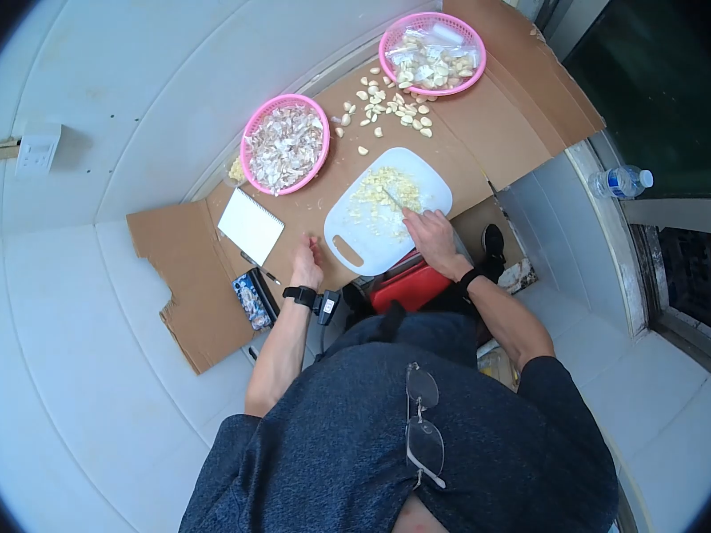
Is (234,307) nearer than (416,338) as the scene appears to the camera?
No

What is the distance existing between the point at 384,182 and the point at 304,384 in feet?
1.545

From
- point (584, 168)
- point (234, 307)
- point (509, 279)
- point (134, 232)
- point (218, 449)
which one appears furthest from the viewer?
point (509, 279)

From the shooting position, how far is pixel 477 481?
0.148 m

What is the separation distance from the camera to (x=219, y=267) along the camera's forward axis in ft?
2.396

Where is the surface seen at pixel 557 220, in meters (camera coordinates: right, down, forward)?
(0.677, -0.161, 0.723)

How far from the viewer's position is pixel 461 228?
54.07 inches

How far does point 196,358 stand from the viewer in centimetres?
56.3

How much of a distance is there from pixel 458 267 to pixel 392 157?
11.68 inches

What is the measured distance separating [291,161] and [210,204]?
35.6cm

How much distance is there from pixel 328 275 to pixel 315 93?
510 millimetres

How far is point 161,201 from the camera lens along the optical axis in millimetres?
631

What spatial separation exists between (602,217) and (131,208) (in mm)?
1204

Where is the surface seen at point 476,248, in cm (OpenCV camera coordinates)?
(64.1, -10.0, 134.8)

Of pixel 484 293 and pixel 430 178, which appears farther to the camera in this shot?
pixel 430 178

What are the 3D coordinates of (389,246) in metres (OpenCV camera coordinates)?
(0.083, -0.049, 0.659)

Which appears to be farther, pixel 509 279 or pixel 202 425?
pixel 509 279

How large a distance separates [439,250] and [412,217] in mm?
88

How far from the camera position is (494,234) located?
1.287 m

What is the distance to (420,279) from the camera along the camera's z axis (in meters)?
0.958

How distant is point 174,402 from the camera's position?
453 millimetres

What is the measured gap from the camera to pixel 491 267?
1.263 m

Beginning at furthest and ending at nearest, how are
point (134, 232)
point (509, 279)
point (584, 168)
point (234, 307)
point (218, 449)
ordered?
point (509, 279) → point (234, 307) → point (134, 232) → point (584, 168) → point (218, 449)
